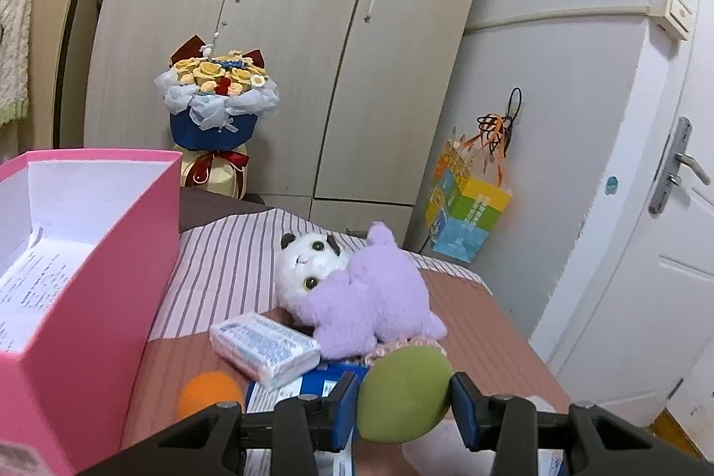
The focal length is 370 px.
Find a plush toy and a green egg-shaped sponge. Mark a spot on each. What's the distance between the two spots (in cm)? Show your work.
Plush toy: at (373, 300), depth: about 25.2 cm
Green egg-shaped sponge: at (404, 394), depth: about 13.6 cm
Difference in the image plane: about 3.9 cm
Depth difference = 25.2 - 13.6 = 11.6 cm
Straight-line distance = sqrt(difference in the image plane^2 + depth difference^2) = sqrt(3.9^2 + 11.6^2) = 12.2 cm
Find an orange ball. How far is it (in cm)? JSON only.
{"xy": [211, 387], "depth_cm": 17.7}
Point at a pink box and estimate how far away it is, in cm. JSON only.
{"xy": [89, 226], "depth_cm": 27.7}
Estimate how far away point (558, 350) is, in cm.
76.8
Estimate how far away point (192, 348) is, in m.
0.240
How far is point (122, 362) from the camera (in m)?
0.172
